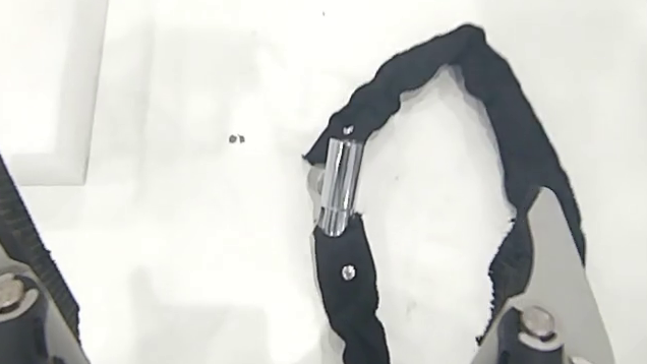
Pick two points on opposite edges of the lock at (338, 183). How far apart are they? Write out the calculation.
Actual span ≈ 5.1 cm
Edges: (332, 237), (345, 136)
Span in the image = √((345 - 332)² + (237 - 136)²) = 102 px
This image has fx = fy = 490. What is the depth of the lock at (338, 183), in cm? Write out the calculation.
Distance from the camera = focal length · actual span / span in the image = 490 · 5.1 / 102 = 24.5 cm
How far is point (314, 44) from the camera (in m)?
0.31
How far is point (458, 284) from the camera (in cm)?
26.2
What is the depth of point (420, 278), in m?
0.26
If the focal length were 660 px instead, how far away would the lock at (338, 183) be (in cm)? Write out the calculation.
Distance from the camera = focal length · actual span / span in the image = 660 · 5.1 / 102 = 33.0 cm
